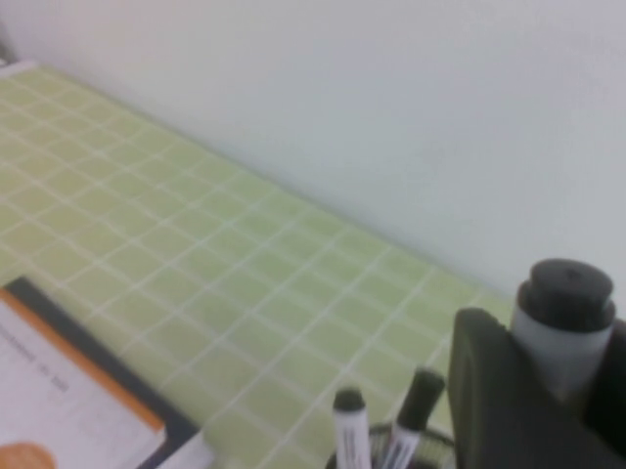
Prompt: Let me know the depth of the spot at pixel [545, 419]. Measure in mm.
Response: Its depth is about 75 millimetres.

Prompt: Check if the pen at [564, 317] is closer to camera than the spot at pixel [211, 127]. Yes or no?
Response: yes

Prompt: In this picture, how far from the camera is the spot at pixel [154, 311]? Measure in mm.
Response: Roughly 515 millimetres from the viewpoint.

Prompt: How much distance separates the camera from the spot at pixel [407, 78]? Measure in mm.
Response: Roughly 495 millimetres.

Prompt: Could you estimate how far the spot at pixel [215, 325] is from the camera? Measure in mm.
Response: That's 508 millimetres.

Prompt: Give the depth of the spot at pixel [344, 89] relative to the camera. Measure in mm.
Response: Close to 540 millimetres.

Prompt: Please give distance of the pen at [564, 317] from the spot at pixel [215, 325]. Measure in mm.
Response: It comes to 433 millimetres.

